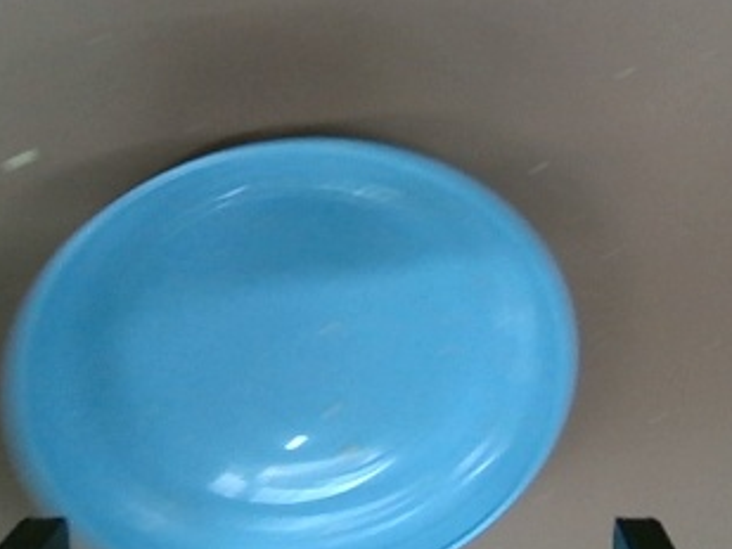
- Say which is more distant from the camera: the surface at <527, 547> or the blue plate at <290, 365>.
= surface at <527, 547>
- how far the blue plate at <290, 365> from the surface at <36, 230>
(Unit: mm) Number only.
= 104
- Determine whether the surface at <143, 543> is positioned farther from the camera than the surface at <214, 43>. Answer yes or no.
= Yes
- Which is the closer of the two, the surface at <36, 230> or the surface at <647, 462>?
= surface at <36, 230>
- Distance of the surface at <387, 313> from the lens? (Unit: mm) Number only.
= 349
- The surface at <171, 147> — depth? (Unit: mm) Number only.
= 313
